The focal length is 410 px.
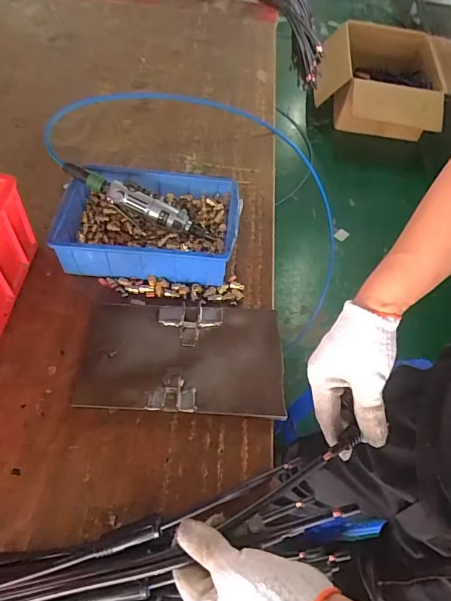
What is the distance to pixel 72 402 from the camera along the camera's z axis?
1.872 feet

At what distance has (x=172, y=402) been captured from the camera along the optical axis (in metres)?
0.578

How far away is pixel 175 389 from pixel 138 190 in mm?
372

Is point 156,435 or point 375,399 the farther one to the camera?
point 156,435

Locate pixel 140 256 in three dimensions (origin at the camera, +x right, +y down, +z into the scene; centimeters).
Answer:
(-13.8, -7.1, 66.4)

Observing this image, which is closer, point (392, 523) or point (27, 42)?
point (392, 523)

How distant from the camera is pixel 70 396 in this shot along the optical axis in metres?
0.595

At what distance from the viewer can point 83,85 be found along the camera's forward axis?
110.7 centimetres

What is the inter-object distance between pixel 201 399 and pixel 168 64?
1.026m

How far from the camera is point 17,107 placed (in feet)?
3.391

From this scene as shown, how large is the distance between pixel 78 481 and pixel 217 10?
1562 mm

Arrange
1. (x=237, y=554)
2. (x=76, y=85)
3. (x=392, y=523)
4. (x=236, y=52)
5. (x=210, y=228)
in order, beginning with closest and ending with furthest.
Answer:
(x=237, y=554) → (x=392, y=523) → (x=210, y=228) → (x=76, y=85) → (x=236, y=52)

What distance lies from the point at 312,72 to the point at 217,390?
1427 mm

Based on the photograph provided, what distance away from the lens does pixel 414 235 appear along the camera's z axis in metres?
0.416

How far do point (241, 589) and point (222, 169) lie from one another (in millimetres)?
793

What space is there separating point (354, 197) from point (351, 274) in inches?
17.56

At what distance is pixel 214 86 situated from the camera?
115.4cm

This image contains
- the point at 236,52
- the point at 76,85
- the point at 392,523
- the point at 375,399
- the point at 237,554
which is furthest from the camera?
the point at 236,52

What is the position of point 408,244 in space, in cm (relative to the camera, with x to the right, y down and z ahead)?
(18.4, -5.6, 41.6)

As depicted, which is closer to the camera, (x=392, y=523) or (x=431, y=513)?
(x=431, y=513)

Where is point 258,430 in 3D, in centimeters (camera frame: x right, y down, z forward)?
(4.6, 18.3, 58.3)

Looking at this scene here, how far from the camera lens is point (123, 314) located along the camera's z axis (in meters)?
0.655

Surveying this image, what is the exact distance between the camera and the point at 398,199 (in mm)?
2051
